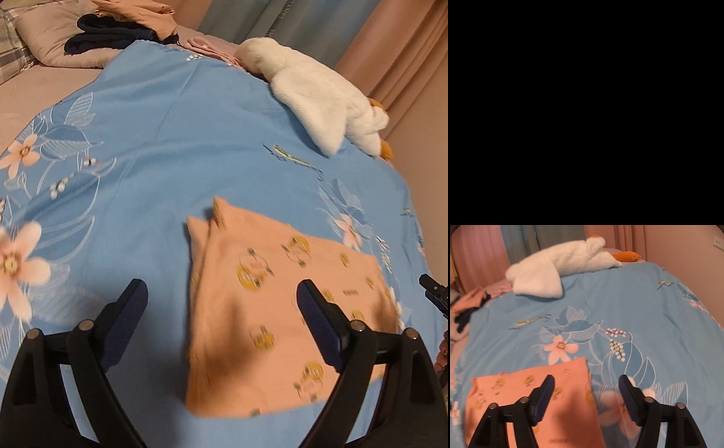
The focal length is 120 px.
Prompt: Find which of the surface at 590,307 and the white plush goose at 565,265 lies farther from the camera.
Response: white plush goose at 565,265

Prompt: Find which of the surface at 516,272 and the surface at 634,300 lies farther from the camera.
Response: surface at 516,272

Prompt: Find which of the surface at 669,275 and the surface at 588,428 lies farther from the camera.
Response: surface at 669,275

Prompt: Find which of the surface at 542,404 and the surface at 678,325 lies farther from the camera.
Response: surface at 678,325

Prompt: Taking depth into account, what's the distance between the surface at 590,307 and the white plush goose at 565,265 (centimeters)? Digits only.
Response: 24.0

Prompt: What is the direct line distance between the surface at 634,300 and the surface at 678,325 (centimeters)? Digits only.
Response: 16.4

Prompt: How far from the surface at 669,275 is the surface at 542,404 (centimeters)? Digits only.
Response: 68.9

